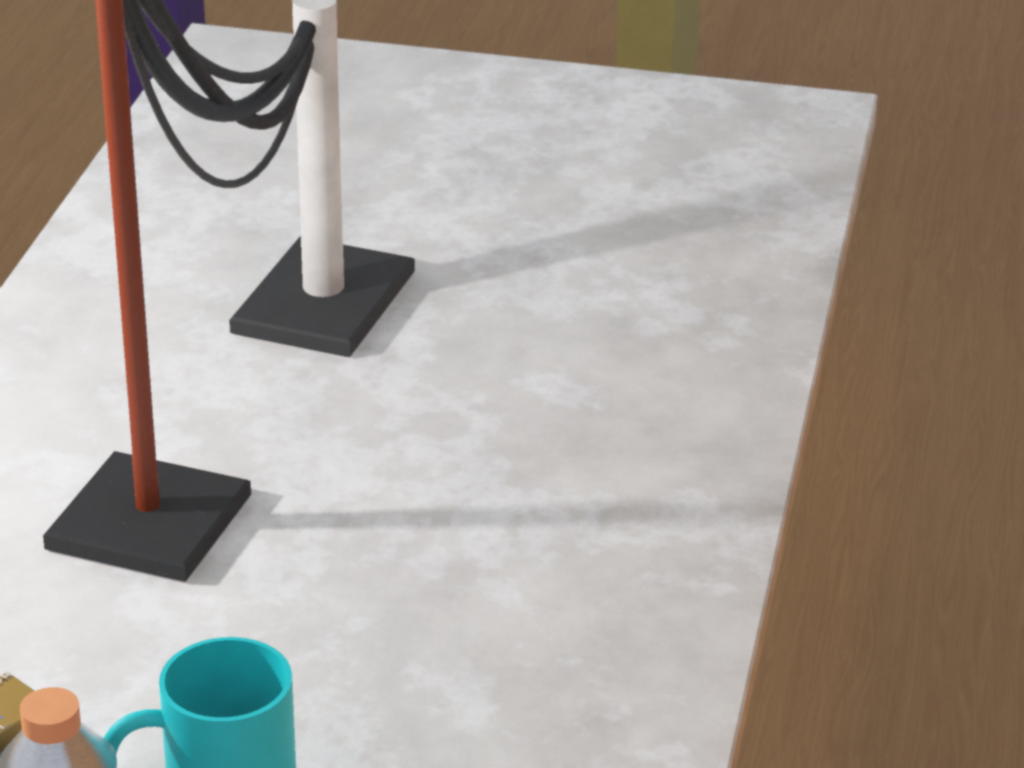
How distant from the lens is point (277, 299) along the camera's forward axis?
6.389 feet

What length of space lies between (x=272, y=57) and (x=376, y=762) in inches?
35.94

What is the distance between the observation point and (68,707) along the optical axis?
1.39 metres

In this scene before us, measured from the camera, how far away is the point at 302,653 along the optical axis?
5.358 feet

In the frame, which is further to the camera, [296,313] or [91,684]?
[296,313]

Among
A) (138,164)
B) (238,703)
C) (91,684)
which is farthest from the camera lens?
(138,164)

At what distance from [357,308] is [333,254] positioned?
4.2cm

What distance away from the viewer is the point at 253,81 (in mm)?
1757

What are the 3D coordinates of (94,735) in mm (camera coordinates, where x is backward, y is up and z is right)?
(-1406, -182, -216)

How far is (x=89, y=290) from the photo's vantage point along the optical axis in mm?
1984

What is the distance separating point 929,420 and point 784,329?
1.48 metres

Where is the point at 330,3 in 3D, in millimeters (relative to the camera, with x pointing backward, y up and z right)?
(-1837, 258, -123)

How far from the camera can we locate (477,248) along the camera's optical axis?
204.1 cm

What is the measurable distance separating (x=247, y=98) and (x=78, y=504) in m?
0.28

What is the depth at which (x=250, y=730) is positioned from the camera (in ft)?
4.69

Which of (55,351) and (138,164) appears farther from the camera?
(138,164)

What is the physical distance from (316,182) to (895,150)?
7.257ft

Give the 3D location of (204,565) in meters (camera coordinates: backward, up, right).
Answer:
(-1.706, -0.114, -0.193)

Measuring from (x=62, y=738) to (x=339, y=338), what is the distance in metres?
0.57

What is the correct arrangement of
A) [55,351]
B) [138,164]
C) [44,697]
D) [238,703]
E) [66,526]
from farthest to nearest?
[138,164]
[55,351]
[66,526]
[238,703]
[44,697]

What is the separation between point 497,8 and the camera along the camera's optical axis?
4.38 meters

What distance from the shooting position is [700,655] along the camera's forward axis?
5.366 ft
